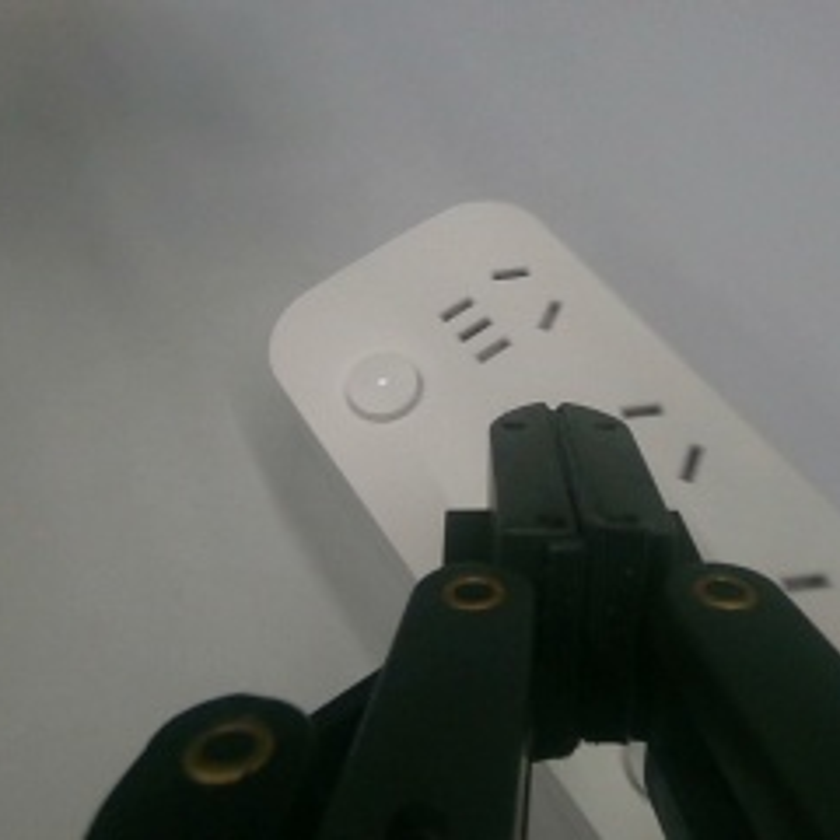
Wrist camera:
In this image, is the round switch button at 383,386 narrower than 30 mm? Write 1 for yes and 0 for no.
1

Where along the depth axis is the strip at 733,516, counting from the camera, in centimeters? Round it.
14 cm from the camera.

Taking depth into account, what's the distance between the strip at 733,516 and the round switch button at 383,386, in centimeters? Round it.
It's about 7 cm.

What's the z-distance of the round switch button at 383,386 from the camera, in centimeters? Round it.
I'd say 15 cm.

